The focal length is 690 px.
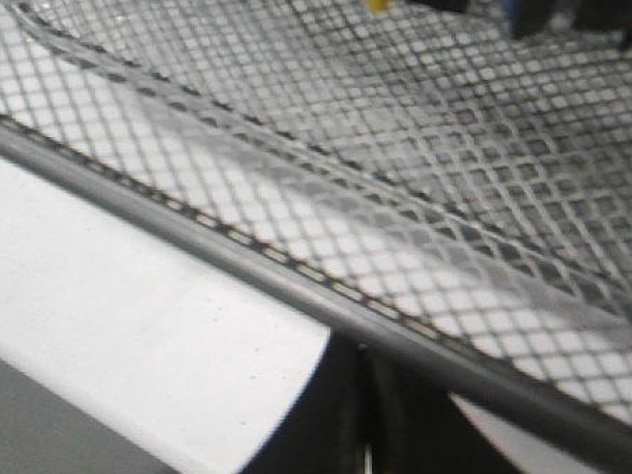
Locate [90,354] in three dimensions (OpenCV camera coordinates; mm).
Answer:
(-67, 34, 214)

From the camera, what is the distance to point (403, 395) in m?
0.088

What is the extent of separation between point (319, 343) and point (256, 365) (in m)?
0.019

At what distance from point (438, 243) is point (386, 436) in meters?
0.123

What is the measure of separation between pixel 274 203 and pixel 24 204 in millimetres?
82

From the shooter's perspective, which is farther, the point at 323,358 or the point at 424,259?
the point at 424,259

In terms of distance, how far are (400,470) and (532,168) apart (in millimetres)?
142

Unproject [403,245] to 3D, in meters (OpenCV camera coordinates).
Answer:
(0.026, 0.002, 0.201)

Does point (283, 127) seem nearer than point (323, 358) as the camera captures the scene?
No

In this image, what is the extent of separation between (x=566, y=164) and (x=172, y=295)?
0.400 ft

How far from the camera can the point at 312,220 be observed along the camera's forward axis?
207 millimetres

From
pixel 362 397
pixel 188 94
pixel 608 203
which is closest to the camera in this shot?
pixel 362 397

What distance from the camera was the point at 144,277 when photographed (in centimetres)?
21.4

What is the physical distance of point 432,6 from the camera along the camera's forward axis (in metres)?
0.110

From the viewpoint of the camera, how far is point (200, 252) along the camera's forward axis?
0.373 ft

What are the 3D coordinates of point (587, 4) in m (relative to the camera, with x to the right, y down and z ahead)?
(0.037, -0.032, 0.090)

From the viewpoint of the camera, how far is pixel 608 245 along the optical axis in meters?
0.188

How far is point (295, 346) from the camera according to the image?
0.200m

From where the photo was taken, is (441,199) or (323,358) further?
(441,199)

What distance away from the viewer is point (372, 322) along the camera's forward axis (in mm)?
104

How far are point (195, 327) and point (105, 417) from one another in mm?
36

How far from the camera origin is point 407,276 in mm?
199

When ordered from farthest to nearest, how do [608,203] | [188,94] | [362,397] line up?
[188,94] > [608,203] > [362,397]
